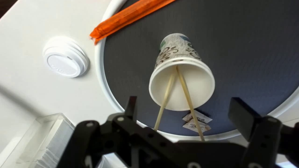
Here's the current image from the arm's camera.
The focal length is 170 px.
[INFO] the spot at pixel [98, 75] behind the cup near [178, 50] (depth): 13.1 centimeters
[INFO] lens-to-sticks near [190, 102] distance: 23.8 centimeters
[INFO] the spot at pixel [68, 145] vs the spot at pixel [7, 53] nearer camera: The spot at pixel [68, 145]
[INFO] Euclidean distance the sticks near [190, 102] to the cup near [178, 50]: 7.4 centimeters
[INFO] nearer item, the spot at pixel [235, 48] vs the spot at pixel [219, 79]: The spot at pixel [235, 48]
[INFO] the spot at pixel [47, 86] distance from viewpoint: 43.9 centimeters
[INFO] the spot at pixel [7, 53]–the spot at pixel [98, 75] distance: 21.5 centimeters
